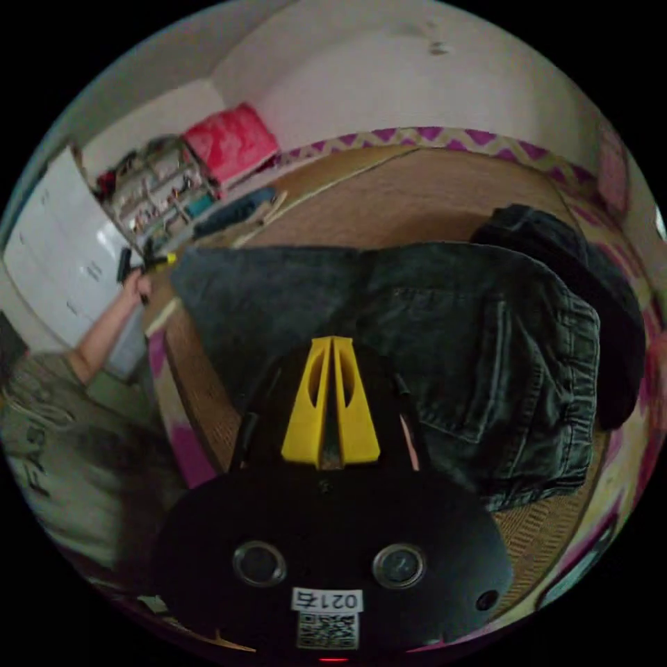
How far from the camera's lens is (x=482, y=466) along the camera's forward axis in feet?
0.562

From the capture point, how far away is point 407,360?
0.274 metres

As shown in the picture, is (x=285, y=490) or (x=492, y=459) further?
(x=492, y=459)

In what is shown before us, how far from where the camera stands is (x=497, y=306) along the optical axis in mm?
247

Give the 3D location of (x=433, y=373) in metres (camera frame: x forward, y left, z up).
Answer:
(0.251, -0.136, -0.048)

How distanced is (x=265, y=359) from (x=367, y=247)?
0.385m

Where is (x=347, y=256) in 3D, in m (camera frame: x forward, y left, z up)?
(0.473, -0.028, 0.208)

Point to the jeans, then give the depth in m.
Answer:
(445, 327), 0.278 m

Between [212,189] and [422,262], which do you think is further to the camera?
[212,189]

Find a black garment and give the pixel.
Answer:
(604, 291)

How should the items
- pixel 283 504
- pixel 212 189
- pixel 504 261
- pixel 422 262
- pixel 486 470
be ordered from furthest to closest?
pixel 212 189 → pixel 422 262 → pixel 504 261 → pixel 486 470 → pixel 283 504

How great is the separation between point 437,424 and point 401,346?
4.92 inches

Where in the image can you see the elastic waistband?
[581, 388]

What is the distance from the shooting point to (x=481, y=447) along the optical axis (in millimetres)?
185

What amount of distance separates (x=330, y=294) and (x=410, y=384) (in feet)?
0.866

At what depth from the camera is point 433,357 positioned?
26.2 centimetres

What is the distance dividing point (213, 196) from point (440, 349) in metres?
3.913

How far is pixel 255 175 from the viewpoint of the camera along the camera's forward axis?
237.8 centimetres

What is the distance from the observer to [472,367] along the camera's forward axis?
0.765 feet

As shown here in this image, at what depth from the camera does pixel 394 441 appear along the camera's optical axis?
0.202ft
